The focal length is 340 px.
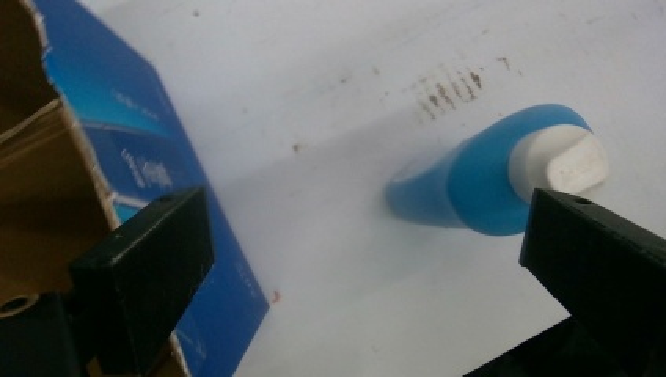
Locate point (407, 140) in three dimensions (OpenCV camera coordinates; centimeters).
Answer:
(6.9, -4.5, 31.5)

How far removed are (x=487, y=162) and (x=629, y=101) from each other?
288 mm

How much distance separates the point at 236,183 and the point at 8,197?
0.496ft

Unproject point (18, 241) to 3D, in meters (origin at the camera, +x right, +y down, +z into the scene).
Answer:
(-0.193, 0.032, 0.207)

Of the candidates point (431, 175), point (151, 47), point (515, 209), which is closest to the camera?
point (515, 209)

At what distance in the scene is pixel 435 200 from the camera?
0.603 ft

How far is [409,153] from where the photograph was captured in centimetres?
31.6

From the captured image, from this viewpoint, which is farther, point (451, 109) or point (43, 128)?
point (451, 109)

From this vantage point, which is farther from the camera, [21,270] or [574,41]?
[574,41]

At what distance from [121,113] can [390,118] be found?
0.21 metres

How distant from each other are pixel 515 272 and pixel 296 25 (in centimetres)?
30.7

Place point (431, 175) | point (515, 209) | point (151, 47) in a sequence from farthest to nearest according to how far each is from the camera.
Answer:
point (151, 47) → point (431, 175) → point (515, 209)

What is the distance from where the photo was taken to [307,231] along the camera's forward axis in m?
0.31

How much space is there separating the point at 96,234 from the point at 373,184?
236mm

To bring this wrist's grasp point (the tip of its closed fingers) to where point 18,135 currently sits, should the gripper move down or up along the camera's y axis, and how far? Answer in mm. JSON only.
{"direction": "up", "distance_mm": 31}

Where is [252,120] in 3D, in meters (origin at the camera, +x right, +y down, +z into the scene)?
(-0.074, -0.063, 0.311)

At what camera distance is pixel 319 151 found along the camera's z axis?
312 millimetres

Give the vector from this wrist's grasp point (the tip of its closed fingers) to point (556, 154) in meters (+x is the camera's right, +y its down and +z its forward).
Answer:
(0.070, -0.020, 0.007)

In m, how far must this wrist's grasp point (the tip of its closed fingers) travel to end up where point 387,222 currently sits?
0.20

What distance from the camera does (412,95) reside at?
0.32 metres

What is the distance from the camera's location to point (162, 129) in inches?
9.86

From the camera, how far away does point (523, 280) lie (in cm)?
31.5

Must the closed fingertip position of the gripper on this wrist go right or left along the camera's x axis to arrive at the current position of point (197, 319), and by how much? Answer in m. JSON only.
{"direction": "left", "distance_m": 0.081}

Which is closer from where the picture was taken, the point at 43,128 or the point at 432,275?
the point at 43,128

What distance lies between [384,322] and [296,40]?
0.892 feet

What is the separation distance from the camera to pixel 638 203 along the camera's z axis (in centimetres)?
32.1

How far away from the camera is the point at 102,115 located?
17.4cm
